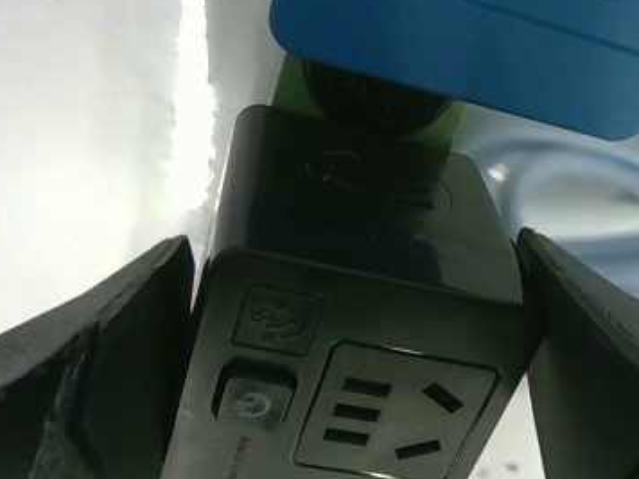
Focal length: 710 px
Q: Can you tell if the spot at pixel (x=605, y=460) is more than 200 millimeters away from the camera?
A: Nope.
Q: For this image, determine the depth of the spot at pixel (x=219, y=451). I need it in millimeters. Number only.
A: 132
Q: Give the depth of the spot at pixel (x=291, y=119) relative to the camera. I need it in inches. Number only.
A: 5.9
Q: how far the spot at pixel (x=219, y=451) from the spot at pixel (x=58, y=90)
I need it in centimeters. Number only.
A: 11.6
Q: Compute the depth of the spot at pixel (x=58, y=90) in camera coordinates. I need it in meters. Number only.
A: 0.197
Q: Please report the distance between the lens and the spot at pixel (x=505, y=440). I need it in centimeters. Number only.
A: 27.4
